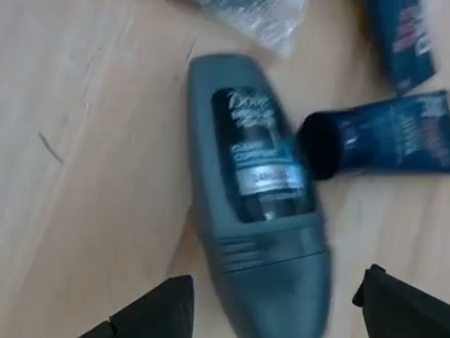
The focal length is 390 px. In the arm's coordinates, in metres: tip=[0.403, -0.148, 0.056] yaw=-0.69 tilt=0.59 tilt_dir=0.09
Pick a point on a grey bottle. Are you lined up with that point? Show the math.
Grey bottle: pixel (255, 199)
Spot straight below the gripper: (259, 280)
Gap right in the image ~ -0.001 m
Gap up in the image ~ 0.024 m
Image right, in the arm's axes = (cos(yaw), sin(yaw)) = (cos(-0.69), sin(-0.69)) = (0.771, -0.637)
Image up, in the arm's axes = (-sin(yaw), cos(yaw)) = (0.637, 0.771)
Move = gap right * image right + gap up * image up = -0.001 * (0.771, -0.637) + 0.024 * (0.637, 0.771) = (0.015, 0.019) m
Goal = tip + move = (0.403, -0.148) + (0.015, 0.019) = (0.418, -0.129) m
Length of the move = sqrt(0.015**2 + 0.019**2) = 0.024 m
Lined up (within 0.02 m)? 0.024 >= 0.02, so no
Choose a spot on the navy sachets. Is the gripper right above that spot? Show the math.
Navy sachets: pixel (387, 133)
Spot straight below the gripper: (259, 280)
Gap right in the image ~ 0.074 m
Gap up in the image ~ 0.057 m
Image right, in the arm's axes = (cos(yaw), sin(yaw)) = (cos(-0.69), sin(-0.69)) = (0.771, -0.637)
Image up, in the arm's axes = (-sin(yaw), cos(yaw)) = (0.637, 0.771)
Move = gap right * image right + gap up * image up = 0.074 * (0.771, -0.637) + 0.057 * (0.637, 0.771) = (0.093, -0.003) m
Goal = tip + move = (0.403, -0.148) + (0.093, -0.003) = (0.496, -0.151) m
Length of the move = sqrt(0.093**2 + (-0.003)**2) = 0.093 m
Lined up (within 0.02 m)? 0.093 >= 0.02, so no
